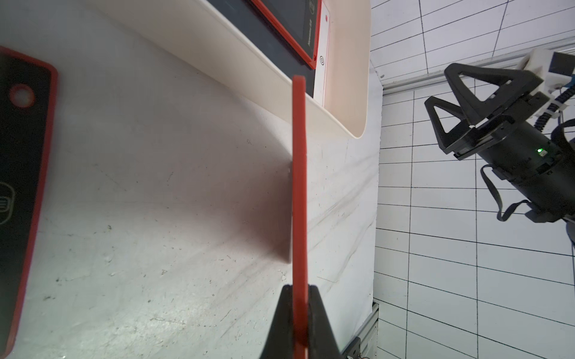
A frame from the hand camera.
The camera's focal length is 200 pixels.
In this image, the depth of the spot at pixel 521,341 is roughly 0.482 meters.
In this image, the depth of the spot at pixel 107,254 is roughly 0.132 meters.
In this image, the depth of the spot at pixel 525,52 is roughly 0.537 meters.
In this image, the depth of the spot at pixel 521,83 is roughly 0.218 meters.
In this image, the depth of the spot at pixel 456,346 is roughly 0.549 meters.
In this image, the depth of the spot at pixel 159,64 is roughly 0.154 meters.
